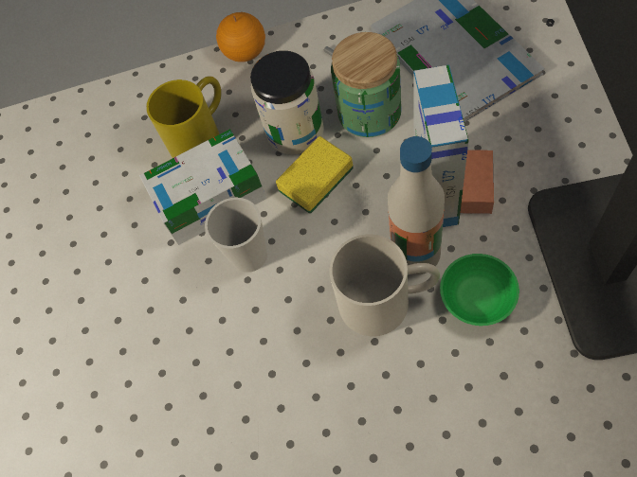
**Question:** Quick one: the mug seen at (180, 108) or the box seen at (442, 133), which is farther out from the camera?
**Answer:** the mug

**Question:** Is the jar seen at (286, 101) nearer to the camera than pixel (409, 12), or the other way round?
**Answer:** the jar seen at (286, 101)

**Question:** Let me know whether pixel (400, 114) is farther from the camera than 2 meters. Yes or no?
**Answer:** no

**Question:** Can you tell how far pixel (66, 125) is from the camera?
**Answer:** 1.029 meters

